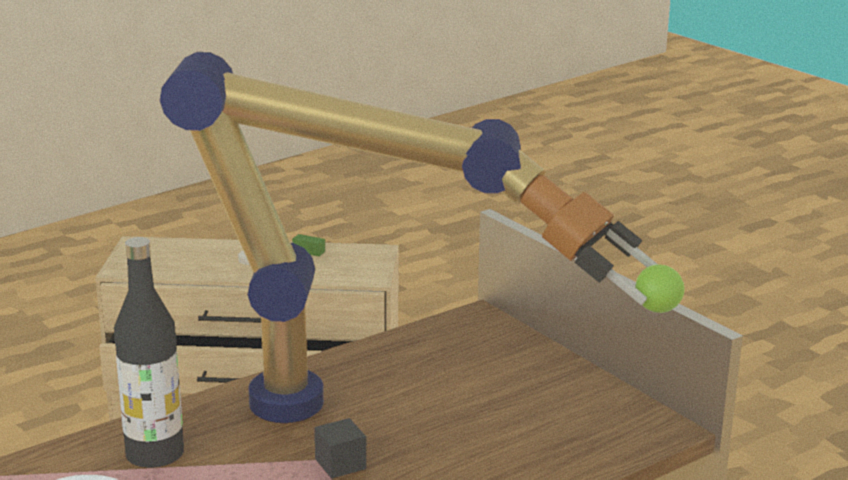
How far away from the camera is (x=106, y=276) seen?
277.3cm

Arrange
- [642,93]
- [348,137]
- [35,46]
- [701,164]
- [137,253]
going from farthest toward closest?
[642,93] → [701,164] → [35,46] → [348,137] → [137,253]

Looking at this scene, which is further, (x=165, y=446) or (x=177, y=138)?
(x=177, y=138)

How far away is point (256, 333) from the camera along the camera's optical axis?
9.131 feet

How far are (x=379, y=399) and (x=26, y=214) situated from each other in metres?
2.816

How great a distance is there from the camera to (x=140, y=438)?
5.711 feet

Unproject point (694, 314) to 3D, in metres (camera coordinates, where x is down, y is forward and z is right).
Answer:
(0.100, 1.840, 0.364)

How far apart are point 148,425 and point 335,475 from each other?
245mm

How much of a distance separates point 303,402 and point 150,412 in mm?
222

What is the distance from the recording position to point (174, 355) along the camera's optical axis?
1.724 m

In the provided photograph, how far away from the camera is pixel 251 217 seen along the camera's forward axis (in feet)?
5.772

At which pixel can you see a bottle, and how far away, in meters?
(147, 367), 1.699 meters

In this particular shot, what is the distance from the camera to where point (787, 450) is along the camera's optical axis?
3281 mm

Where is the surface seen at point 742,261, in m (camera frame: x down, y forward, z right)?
(0.067, 4.277, 0.997)

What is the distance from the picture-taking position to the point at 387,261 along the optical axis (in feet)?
9.355

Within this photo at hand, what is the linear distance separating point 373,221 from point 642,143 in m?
1.283

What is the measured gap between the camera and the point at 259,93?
5.654 ft

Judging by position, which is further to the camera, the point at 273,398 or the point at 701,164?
the point at 701,164
